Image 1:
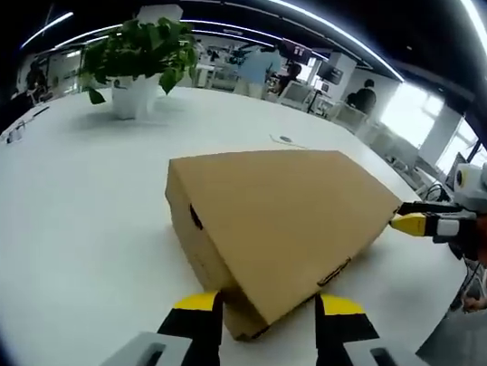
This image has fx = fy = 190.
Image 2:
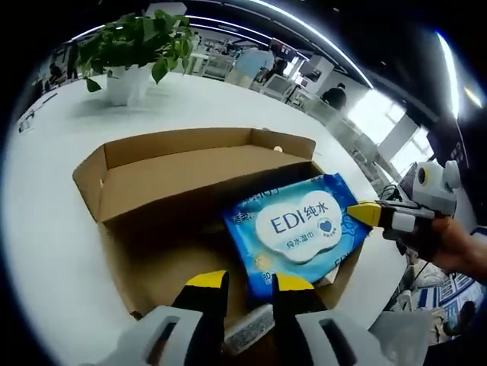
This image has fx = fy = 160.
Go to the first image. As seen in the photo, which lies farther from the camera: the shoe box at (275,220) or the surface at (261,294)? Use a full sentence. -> Checking the shoe box at (275,220) against the surface at (261,294), the farther from the camera turns out to be the shoe box at (275,220).
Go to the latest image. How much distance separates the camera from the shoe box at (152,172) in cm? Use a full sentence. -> The estimated depth of the shoe box at (152,172) from the camera is 15.3 cm.
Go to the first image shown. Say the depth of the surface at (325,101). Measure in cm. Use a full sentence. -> The distance between the lens and the surface at (325,101) is 327.6 cm.
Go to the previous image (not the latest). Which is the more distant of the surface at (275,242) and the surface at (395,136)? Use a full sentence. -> Between the surface at (275,242) and the surface at (395,136), the object deeper in the scene is the surface at (395,136).
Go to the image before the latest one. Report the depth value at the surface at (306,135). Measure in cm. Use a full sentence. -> Measured from the camera, the surface at (306,135) is 66.8 cm away.
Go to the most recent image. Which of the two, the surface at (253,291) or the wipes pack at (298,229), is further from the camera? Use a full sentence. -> Out of the surface at (253,291) and the wipes pack at (298,229), the one further from the camera is the wipes pack at (298,229).
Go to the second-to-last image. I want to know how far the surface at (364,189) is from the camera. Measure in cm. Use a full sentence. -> Relative to the camera, the surface at (364,189) sits at a depth of 21.1 cm.
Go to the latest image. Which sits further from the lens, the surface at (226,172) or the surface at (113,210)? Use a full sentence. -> In terms of distance to the camera, between the surface at (113,210) and the surface at (226,172) the larger belongs to the surface at (226,172).
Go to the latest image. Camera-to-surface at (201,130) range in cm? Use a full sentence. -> The distance between the lens and the surface at (201,130) is 25.5 cm.
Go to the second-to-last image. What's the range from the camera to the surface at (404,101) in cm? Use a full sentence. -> In camera coordinates, the surface at (404,101) has a depth of 316.2 cm.
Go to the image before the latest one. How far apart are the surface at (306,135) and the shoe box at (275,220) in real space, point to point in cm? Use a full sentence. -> distance from the surface at (306,135) to the shoe box at (275,220) is roughly 61.3 cm
